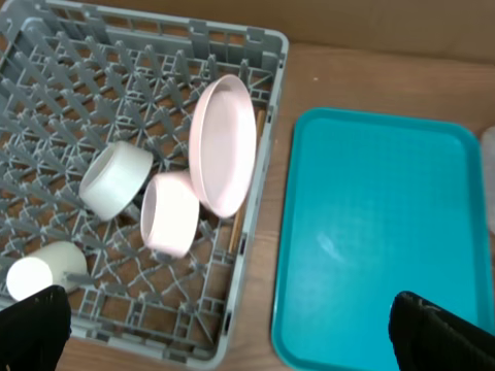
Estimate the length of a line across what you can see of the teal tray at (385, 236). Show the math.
Real size ≈ 30.7 cm
Edge pixels: (281, 238), (488, 241)
Size in pixels = √((488 - 281)² + (241 - 238)²) = 207 px
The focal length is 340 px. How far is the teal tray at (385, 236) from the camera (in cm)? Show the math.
Distance = focal length × real size / size in pixels = 340 × 30.7 / 207 = 50.4 cm
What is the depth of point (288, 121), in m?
0.586
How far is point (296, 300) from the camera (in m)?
0.489
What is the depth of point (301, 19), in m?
0.590
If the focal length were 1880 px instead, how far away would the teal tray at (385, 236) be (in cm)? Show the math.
Distance = focal length × real size / size in pixels = 1880 × 30.7 / 207 = 278.8 cm
